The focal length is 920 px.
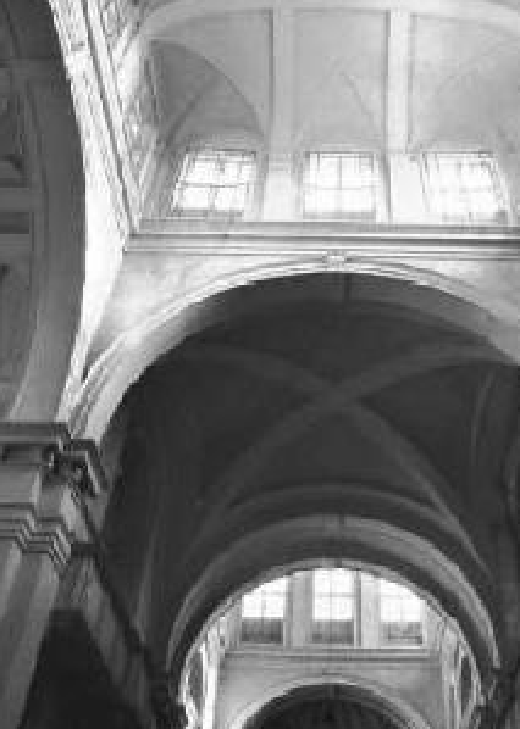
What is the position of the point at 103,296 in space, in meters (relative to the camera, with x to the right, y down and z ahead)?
(-2.29, -1.03, 13.82)

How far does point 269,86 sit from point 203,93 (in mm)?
1282

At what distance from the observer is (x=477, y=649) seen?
20043 mm

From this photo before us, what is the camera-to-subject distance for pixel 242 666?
32323mm

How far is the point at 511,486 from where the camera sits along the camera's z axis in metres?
18.1

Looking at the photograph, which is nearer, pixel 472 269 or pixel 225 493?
pixel 472 269

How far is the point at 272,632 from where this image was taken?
33.8m

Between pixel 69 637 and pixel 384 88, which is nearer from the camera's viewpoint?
pixel 69 637

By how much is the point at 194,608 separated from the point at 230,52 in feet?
37.1

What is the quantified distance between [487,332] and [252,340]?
518cm

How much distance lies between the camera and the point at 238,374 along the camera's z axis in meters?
18.3

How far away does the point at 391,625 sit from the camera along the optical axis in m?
33.8

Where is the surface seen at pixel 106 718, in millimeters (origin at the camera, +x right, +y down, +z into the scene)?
(-2268, 5268, 14656)

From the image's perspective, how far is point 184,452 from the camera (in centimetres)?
1864

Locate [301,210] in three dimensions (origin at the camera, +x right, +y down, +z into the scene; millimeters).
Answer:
(740, -2735, 16218)

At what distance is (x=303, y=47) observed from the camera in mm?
16784

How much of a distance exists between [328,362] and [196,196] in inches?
161

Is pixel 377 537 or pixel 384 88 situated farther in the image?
pixel 377 537

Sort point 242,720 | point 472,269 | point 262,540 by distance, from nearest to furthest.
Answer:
1. point 472,269
2. point 262,540
3. point 242,720

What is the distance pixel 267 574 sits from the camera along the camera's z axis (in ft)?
70.9

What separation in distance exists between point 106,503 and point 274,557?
7085mm

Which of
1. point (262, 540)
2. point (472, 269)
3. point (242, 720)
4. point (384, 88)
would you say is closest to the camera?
point (472, 269)

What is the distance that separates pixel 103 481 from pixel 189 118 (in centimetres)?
815
